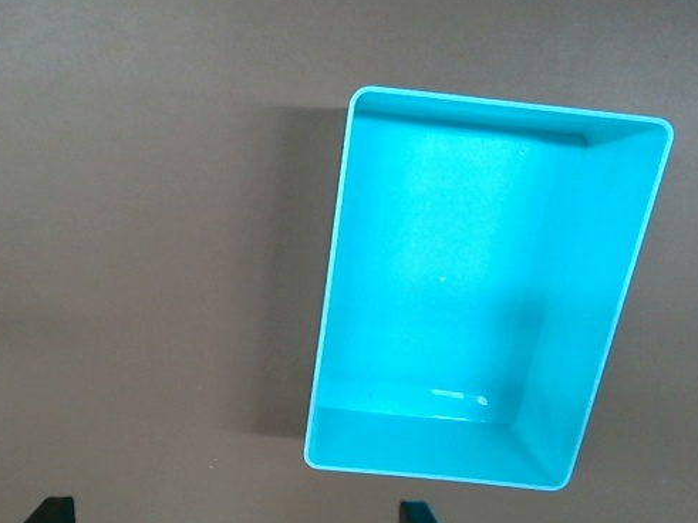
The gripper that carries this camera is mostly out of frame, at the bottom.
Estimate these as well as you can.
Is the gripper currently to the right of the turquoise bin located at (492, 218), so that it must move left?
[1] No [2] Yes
1

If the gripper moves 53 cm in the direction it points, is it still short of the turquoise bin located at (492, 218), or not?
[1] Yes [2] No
2

